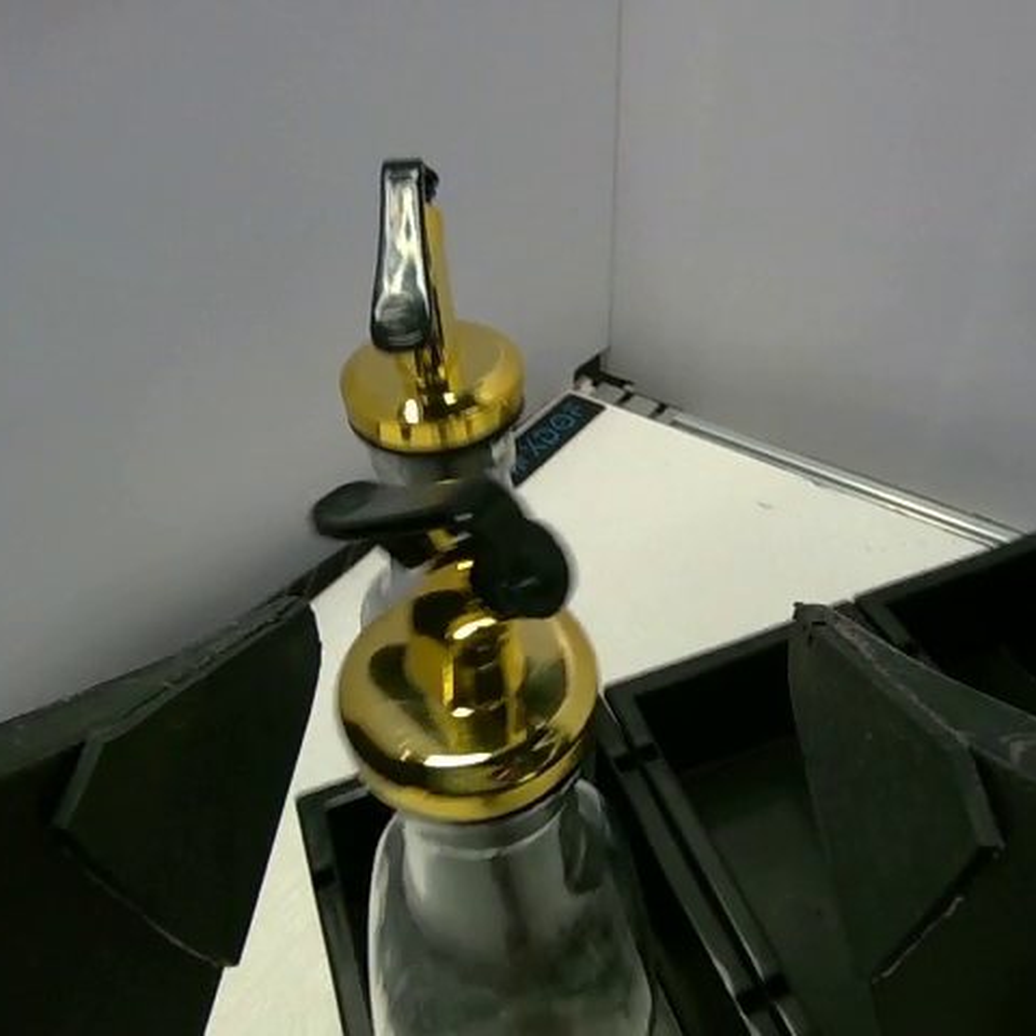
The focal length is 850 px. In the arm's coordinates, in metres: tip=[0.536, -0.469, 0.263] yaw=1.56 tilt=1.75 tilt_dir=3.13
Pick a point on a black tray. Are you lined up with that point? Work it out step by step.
Black tray: at (713, 998)
Where the gripper would land if lowered straight down: below the image
Error right in the image: about 0.047 m
Error up in the image: about 0.004 m
Image right, in the arm's axes = (cos(yaw), sin(yaw)) = (cos(1.56), sin(1.56)) = (0.011, 1.000)
Image up, in the arm's axes = (-sin(yaw), cos(yaw)) = (-1.000, 0.011)
Move = error right * image right + error up * image up = 0.047 * (0.011, 1.000) + 0.004 * (-1.000, 0.011) = (-0.003, 0.047) m
New position = tip + move = (0.536, -0.469) + (-0.003, 0.047) = (0.533, -0.422) m
Length of the move = sqrt((-0.003)^2 + 0.047^2) = 0.047 m
Lined up (within 0.02 m)? 0.047 >= 0.02, so no
